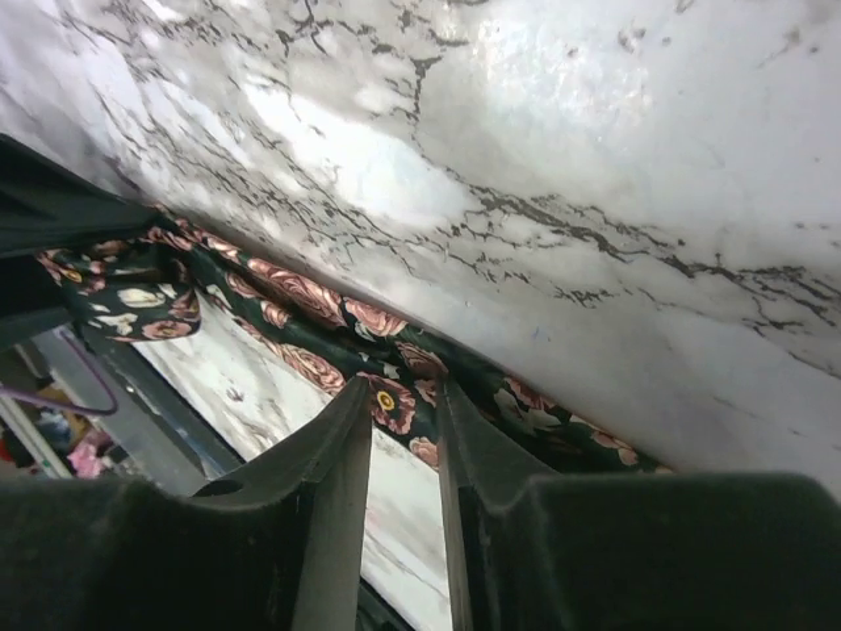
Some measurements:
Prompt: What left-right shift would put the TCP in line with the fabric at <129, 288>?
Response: left by 111 mm

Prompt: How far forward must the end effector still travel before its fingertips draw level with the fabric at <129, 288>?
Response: 60 mm

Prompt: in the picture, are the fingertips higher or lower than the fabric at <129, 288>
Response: lower

